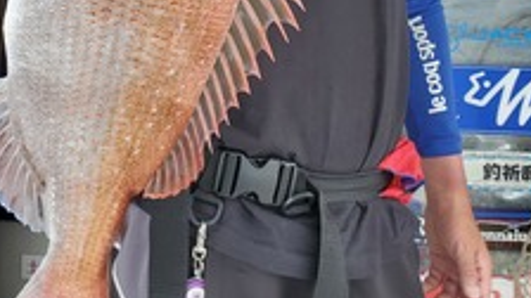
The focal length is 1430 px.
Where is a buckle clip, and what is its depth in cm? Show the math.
Pixel: (254, 178)
Edge pixels: (214, 171), (295, 183)
Size in pixels = √((295 - 214)² + (183 - 171)²) = 82 px
Actual size ≈ 8.5 cm
Distance from the camera = focal length · actual size / size in pixels = 1430 · 8.5 / 82 = 148.2 cm
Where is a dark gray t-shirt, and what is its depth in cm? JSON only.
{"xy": [347, 5], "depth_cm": 152.3}
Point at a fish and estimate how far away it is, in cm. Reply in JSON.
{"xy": [112, 17], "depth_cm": 127.2}
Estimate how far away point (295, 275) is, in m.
1.49
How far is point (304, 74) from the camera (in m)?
1.51
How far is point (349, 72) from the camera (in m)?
1.52
